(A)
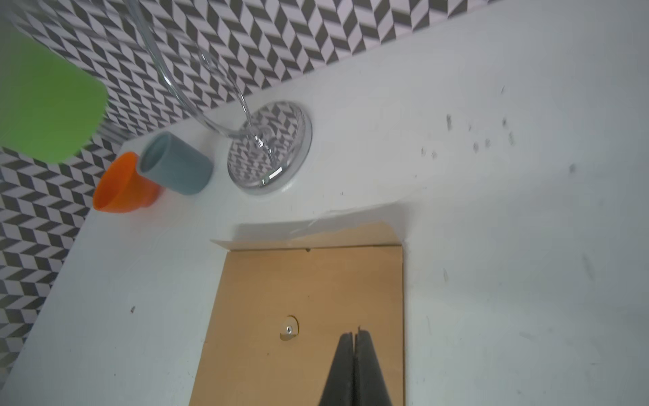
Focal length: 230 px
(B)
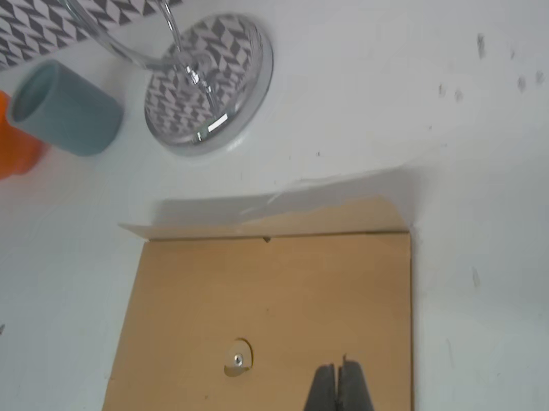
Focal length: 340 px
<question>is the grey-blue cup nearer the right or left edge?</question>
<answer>left</answer>
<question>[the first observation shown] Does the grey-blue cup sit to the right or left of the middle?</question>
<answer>left</answer>
